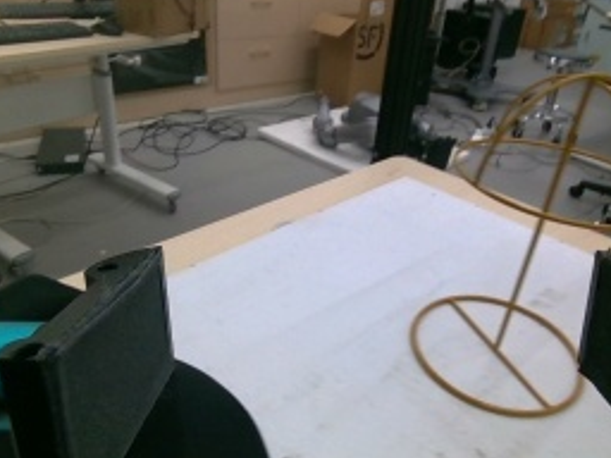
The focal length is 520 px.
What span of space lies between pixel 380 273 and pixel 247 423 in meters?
0.250

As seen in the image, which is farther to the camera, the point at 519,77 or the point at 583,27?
the point at 583,27

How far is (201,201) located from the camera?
205.5 cm

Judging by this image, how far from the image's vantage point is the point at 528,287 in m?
0.573

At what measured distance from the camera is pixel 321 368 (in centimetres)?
44.3

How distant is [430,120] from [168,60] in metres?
1.540

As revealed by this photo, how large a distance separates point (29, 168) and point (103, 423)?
242.7 centimetres

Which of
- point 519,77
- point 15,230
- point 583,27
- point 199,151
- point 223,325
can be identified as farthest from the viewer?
point 583,27

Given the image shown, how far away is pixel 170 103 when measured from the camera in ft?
9.484

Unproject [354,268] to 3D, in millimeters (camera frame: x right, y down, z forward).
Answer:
(56, 45, 584)

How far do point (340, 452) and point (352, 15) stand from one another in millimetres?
3205

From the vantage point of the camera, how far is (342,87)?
315.9cm

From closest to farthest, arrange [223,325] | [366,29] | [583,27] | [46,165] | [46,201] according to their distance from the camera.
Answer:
[223,325] → [46,201] → [46,165] → [366,29] → [583,27]

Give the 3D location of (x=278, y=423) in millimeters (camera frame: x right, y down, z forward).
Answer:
(-21, 149, 391)

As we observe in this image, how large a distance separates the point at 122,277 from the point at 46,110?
2.036m

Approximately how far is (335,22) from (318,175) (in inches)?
46.50

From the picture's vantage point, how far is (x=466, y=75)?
380.4 cm

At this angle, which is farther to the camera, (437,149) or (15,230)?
(437,149)

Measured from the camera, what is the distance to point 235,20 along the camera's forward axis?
9.595 feet

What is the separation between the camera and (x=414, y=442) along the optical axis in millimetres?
382

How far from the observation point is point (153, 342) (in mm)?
91

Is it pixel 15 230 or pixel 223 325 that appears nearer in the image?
pixel 223 325

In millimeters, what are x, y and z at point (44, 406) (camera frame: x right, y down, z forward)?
(-31, 21, 62)
